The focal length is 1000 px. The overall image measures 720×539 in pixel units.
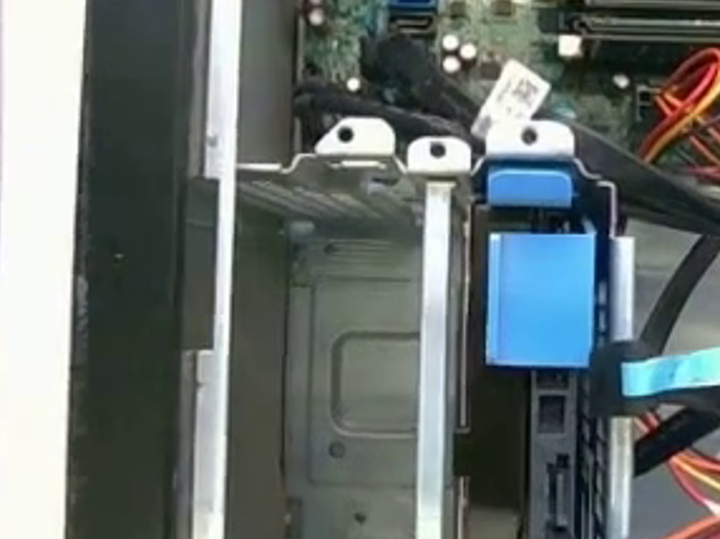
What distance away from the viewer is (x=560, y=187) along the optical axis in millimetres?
190

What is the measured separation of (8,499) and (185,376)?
0.22 metres

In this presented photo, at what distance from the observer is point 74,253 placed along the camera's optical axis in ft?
0.62

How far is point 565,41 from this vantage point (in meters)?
0.31

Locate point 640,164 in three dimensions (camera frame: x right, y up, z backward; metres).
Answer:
(0.074, 0.028, -0.258)

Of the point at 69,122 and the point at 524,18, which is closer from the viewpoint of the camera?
the point at 524,18

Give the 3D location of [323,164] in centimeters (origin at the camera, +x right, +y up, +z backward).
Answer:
(-0.7, 2.2, -21.1)

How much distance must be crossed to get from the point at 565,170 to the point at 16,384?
0.826ft

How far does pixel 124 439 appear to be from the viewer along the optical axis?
0.616ft

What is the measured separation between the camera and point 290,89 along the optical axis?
330 millimetres

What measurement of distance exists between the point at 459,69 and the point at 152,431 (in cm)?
18.6

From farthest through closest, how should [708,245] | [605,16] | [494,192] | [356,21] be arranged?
1. [356,21]
2. [605,16]
3. [708,245]
4. [494,192]

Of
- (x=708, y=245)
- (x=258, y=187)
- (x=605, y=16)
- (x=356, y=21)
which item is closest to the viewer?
(x=258, y=187)

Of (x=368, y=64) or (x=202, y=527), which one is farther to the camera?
(x=368, y=64)

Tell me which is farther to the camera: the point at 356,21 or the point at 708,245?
the point at 356,21

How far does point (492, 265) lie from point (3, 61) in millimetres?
251

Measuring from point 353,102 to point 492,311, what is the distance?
0.377ft

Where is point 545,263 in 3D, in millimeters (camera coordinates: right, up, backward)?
(36, 1, -193)

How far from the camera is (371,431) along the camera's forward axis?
0.35 m

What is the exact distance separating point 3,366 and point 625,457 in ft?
0.83

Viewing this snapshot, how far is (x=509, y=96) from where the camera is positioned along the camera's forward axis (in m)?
0.26

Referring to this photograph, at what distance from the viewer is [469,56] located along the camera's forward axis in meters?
0.33

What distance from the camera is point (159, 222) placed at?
0.614ft
